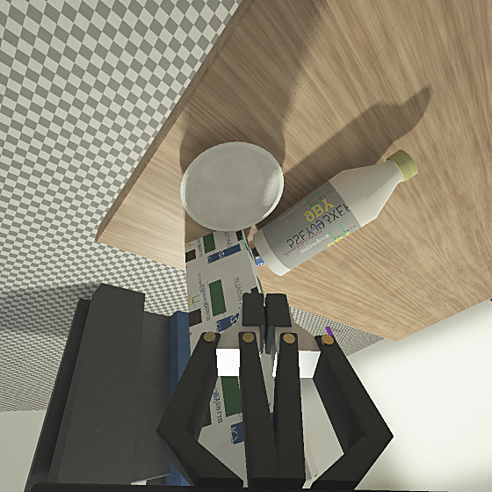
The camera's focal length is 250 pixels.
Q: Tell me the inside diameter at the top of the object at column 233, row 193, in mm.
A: 95mm
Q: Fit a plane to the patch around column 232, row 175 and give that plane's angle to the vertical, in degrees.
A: 90°
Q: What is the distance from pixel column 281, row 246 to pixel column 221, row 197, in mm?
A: 85mm
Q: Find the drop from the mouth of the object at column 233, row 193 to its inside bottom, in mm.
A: 16mm
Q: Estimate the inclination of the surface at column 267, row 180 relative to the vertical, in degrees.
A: 49°
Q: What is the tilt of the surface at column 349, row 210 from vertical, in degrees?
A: 56°
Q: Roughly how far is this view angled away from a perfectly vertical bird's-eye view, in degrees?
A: 48°
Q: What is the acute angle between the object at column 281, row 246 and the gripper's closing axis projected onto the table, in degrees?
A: 39°
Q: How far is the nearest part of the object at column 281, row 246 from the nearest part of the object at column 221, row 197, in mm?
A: 13mm
